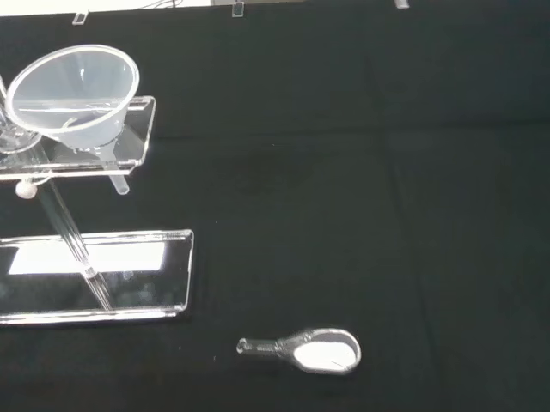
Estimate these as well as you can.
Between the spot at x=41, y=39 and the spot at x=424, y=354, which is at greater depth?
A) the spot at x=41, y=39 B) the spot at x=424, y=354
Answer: A)
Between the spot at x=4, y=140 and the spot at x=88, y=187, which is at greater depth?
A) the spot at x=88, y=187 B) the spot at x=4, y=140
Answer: A)
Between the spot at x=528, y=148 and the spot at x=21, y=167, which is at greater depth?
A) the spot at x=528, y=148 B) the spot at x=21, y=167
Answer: A)
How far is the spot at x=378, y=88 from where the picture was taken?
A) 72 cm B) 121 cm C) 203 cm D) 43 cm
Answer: A)
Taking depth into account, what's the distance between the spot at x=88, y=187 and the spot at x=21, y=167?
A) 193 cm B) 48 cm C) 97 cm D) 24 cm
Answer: D)
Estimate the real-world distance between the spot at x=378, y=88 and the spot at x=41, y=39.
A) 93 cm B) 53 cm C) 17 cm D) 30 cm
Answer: B)
